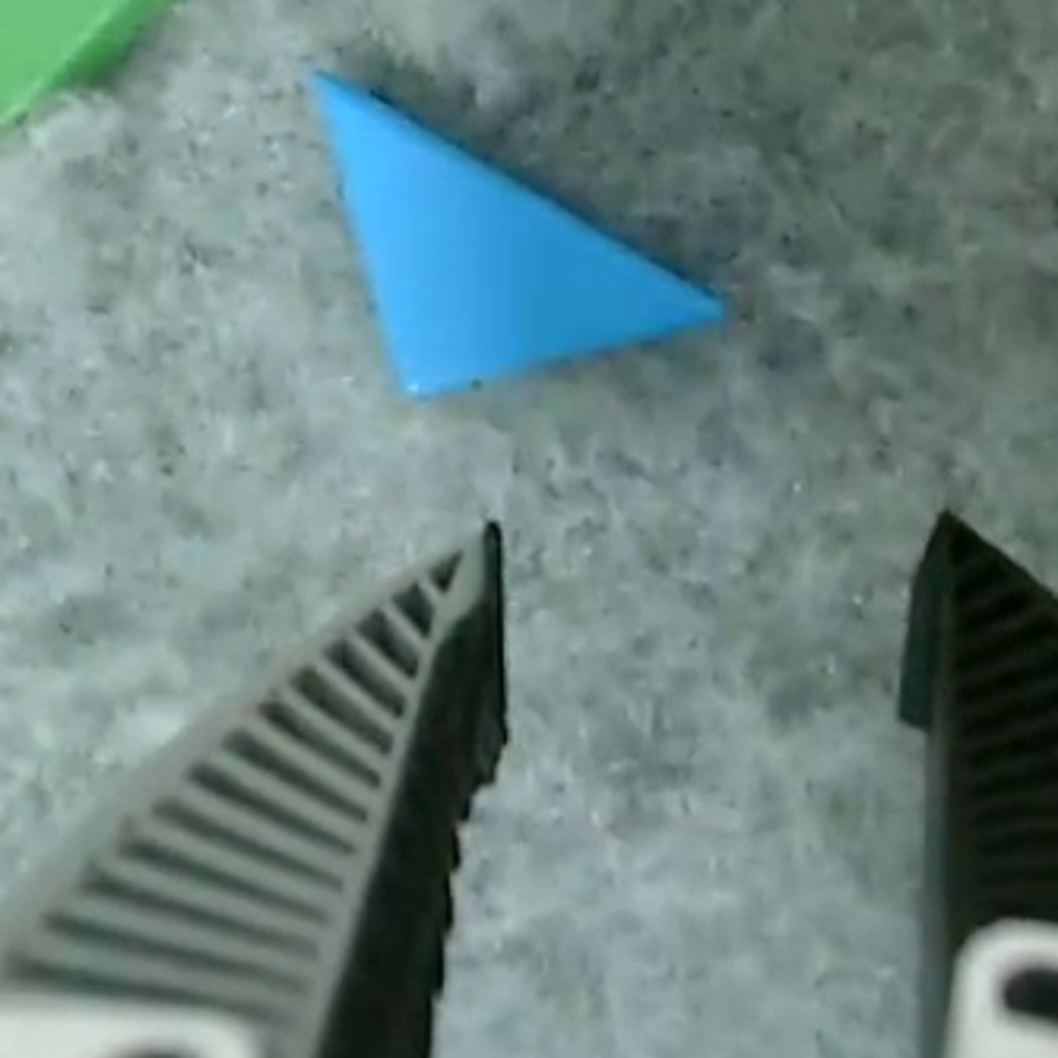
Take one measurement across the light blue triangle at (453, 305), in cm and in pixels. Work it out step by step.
Actual size: about 2.4 cm
Edge pixels: (406, 387), (524, 184)
Size in pixels = sqrt((524 - 406)^2 + (387 - 184)^2) = 235 px
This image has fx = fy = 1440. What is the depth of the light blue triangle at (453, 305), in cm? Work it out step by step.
Depth = focal length * actual size / size in pixels = 1440 * 2.4 / 235 = 14.7 cm
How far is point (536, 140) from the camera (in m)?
0.148
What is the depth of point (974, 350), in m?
0.149
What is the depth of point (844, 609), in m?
0.154
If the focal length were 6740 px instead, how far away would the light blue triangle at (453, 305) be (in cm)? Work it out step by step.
Depth = focal length * actual size / size in pixels = 6740 * 2.4 / 235 = 68.8 cm
